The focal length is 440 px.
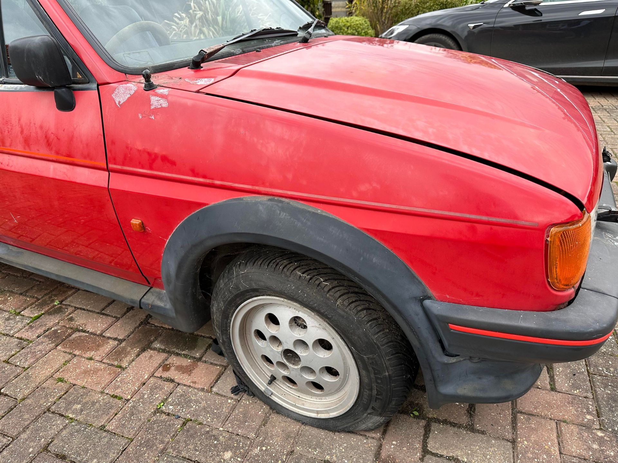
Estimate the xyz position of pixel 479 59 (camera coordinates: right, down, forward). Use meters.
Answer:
(0.88, -0.89, 2.28)

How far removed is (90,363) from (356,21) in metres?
7.21

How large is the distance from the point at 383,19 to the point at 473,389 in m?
8.77

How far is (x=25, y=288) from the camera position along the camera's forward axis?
3.01 meters

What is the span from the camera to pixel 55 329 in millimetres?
2613

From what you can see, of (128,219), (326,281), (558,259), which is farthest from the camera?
(128,219)

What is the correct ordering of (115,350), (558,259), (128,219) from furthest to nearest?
(115,350)
(128,219)
(558,259)

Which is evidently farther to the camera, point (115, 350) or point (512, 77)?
point (115, 350)

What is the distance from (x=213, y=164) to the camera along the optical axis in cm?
160

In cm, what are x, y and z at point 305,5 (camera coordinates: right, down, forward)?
(-6, -455, 885)

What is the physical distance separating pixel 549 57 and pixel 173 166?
588cm

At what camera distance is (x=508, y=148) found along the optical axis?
4.60 feet

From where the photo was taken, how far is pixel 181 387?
2189 mm

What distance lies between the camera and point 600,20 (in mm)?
5418

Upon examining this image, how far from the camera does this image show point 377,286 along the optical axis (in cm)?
143

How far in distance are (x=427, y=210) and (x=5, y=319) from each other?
107 inches

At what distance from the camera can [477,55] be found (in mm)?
2465

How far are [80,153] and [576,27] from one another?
610cm

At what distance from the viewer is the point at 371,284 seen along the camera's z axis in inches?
56.4

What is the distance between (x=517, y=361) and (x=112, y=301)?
2.39m

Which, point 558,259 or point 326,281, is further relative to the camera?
point 326,281

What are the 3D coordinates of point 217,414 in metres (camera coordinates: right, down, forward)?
(-0.43, 0.85, 2.04)

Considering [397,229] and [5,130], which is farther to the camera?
[5,130]
